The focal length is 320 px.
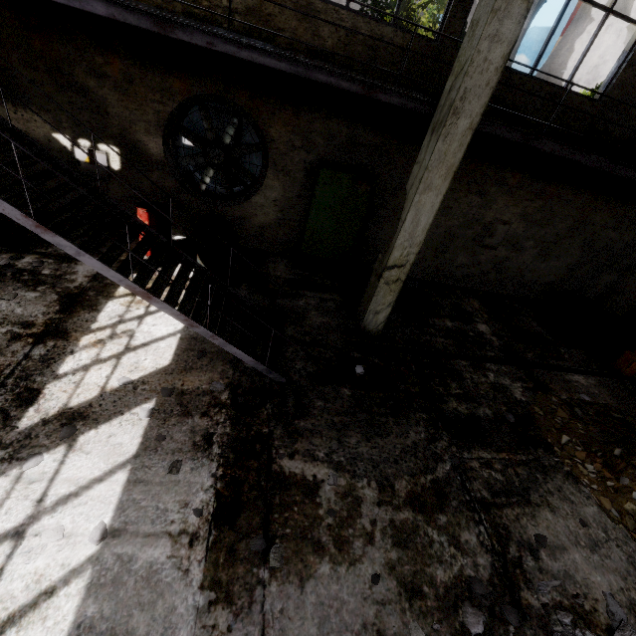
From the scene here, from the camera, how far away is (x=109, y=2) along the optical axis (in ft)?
12.4

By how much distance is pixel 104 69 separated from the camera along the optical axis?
19.5 ft

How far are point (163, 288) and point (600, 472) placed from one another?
23.4 feet

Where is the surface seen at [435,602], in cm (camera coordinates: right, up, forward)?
(119, -288, 322)

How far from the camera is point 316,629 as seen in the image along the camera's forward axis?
2.85 meters

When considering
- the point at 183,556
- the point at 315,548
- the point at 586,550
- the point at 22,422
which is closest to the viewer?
the point at 183,556

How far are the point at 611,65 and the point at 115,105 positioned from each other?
97699 millimetres

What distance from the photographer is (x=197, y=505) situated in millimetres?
3393

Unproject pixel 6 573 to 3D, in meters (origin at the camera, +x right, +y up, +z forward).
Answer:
(-2.59, -2.13, 2.66)

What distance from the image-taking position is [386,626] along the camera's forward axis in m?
2.98

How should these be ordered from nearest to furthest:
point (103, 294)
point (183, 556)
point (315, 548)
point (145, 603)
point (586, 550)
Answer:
point (145, 603) < point (183, 556) < point (315, 548) < point (586, 550) < point (103, 294)

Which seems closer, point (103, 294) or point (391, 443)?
point (391, 443)

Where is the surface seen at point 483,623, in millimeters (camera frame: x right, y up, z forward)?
(1649, -3050, 3179)

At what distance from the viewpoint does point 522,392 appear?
630 centimetres

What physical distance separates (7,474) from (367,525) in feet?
12.5

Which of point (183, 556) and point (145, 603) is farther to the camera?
point (183, 556)

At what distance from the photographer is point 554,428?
18.7 feet

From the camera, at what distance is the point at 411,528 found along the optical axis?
3740mm

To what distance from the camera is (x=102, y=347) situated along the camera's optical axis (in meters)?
4.70

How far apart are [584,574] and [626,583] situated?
1.82ft

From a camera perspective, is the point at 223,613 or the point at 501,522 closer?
the point at 223,613

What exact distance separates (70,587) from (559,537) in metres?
5.40

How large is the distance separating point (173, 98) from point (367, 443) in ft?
24.0
